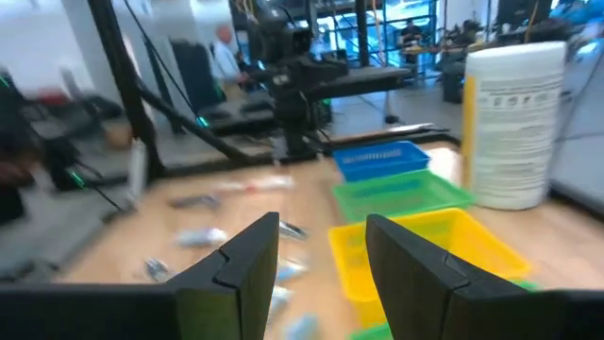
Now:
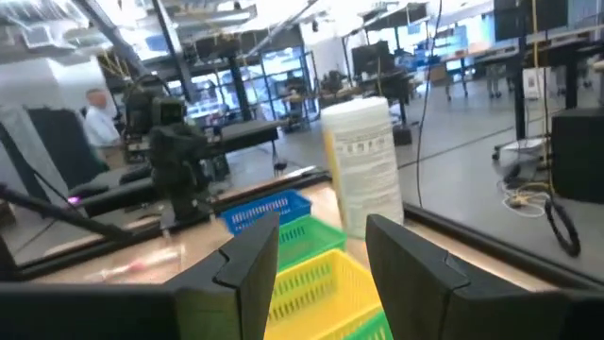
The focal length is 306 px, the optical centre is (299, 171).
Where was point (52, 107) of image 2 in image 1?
[189, 41]
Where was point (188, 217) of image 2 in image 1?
[298, 152]
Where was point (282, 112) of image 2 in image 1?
[397, 65]
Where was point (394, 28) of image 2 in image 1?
out of view
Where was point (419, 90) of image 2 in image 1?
[582, 51]
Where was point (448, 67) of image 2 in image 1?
out of view
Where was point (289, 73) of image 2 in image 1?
[409, 21]
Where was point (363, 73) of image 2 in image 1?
[505, 25]
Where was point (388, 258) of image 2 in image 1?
on the gripper
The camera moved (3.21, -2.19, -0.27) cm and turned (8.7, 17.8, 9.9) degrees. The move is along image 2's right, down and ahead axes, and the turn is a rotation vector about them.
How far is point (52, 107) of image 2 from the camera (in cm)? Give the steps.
Match in image 1: (189, 41)
Lens distortion: small
With the camera's turn undone = (189, 41) rotated by (-8.7, -17.8, -9.9) degrees = (52, 106)
Disparity in y = 106 − 107 = -1 px, too small to triangulate
Estimated depth ≈ 468.6 cm
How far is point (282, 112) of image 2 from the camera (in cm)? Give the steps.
Match in image 1: (397, 65)
Lens distortion: small
With the camera's turn undone = (397, 65) rotated by (-8.7, -17.8, -9.9) degrees = (283, 112)
Disparity in x = 283 − 282 = 1 px, too small to triangulate
Estimated depth ≈ 541.1 cm
